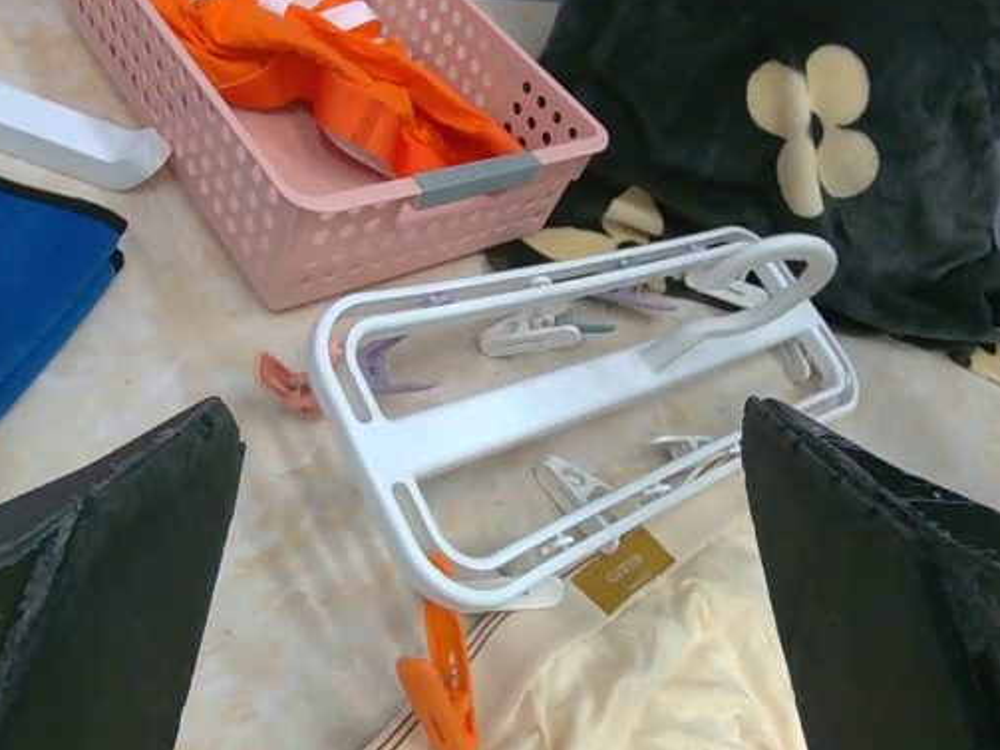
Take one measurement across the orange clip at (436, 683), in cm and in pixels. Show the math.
Actual size ≈ 2.4 cm
Endpoints: (404, 688), (469, 680)
Size in the image = √((469 - 404)² + (688 - 680)²) = 65 px
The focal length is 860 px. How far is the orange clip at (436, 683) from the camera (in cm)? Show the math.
Distance = focal length × actual size / size in the image = 860 × 2.4 / 65 = 31.8 cm
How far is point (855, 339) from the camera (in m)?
0.607
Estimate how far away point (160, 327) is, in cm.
40.1
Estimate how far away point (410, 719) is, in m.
0.319
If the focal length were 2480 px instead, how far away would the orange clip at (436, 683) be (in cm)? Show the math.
Distance = focal length × actual size / size in the image = 2480 × 2.4 / 65 = 91.6 cm
